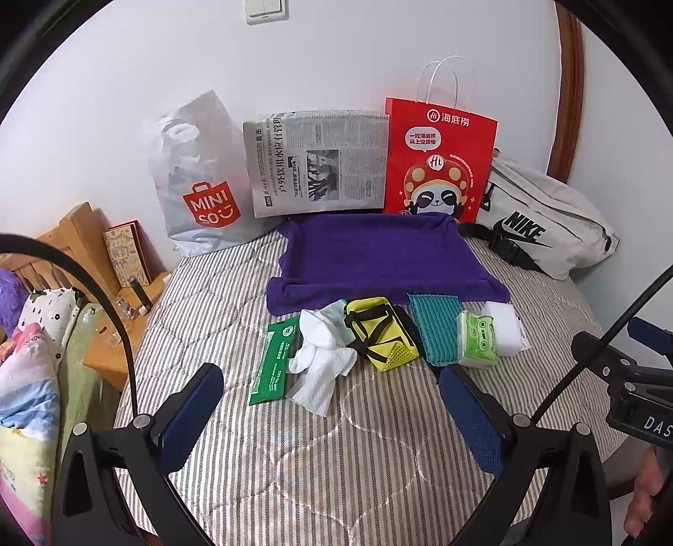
Operator: which is nearer, the spot at (x=366, y=322) or the spot at (x=292, y=86)
Use a full sentence.
Robot: Of the two, the spot at (x=366, y=322) and the spot at (x=292, y=86), the one nearest the camera is the spot at (x=366, y=322).
Operator: which is nearer, the spot at (x=259, y=410) or the spot at (x=336, y=185)
Use a full sentence.
Robot: Of the two, the spot at (x=259, y=410) and the spot at (x=336, y=185), the one nearest the camera is the spot at (x=259, y=410).
Operator: which is nearer, the spot at (x=227, y=270) or the spot at (x=422, y=405)
Use a full sentence.
Robot: Of the two, the spot at (x=227, y=270) and the spot at (x=422, y=405), the one nearest the camera is the spot at (x=422, y=405).
Operator: Depth of the spot at (x=553, y=327) from the viewer? Roughly is fine. Use a full sentence.
Robot: Relative to the camera, the spot at (x=553, y=327) sits at a depth of 33 centimetres.
Operator: Find the real distance, not the image one, between the spot at (x=553, y=327) and the spot at (x=259, y=410). Roughly is fine. Use a full sentence.
Robot: Taking depth into account, the spot at (x=553, y=327) and the spot at (x=259, y=410) are 49 centimetres apart.
